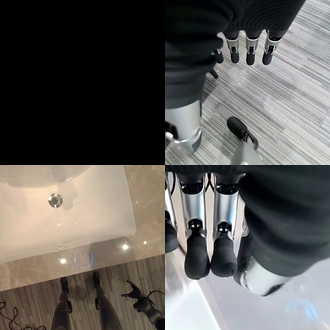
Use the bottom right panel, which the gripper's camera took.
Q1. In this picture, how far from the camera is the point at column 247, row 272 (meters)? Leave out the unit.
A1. 0.126

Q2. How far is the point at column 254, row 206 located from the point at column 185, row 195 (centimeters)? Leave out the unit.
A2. 7.7

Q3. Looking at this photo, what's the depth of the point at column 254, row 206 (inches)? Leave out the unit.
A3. 2.9

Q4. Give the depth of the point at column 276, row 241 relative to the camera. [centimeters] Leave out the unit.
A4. 8.3

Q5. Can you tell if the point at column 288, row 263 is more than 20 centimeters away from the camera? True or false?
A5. False

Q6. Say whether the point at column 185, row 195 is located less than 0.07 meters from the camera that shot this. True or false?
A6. False

